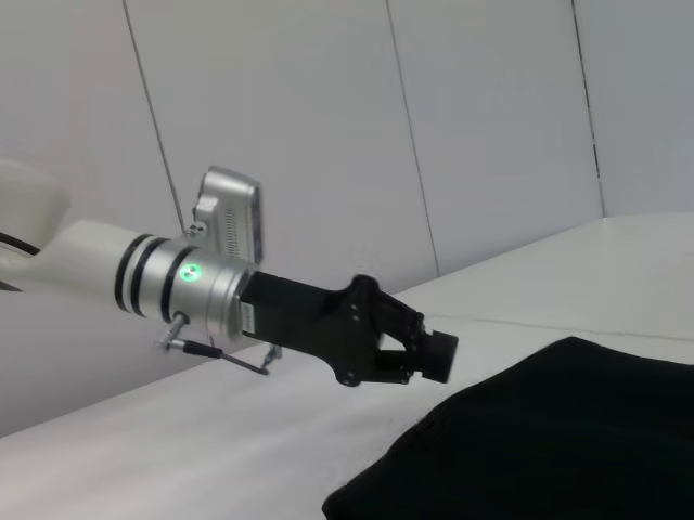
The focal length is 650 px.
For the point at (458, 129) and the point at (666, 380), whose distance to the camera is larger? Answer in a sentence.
I think the point at (458, 129).
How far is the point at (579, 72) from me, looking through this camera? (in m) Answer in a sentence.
That's 1.199 m.
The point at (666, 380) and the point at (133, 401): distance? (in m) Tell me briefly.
Around 0.524 m.
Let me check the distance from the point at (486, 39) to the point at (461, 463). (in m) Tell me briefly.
Looks like 0.869 m.
